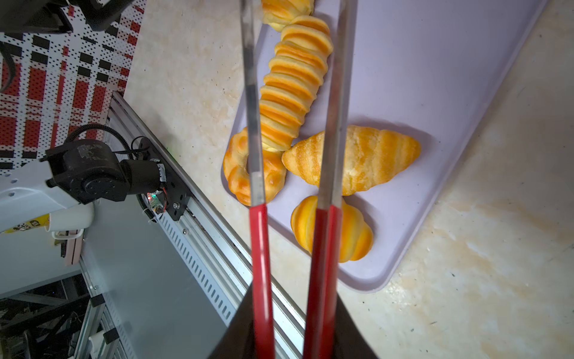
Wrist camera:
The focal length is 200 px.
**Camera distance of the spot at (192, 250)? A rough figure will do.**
Around 38 centimetres.

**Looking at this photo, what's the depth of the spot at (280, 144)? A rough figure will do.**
The camera is 23 centimetres from the spot at (280, 144).

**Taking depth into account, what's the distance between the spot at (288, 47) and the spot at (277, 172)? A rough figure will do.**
Best guess: 13 centimetres.

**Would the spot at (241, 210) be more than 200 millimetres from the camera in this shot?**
yes

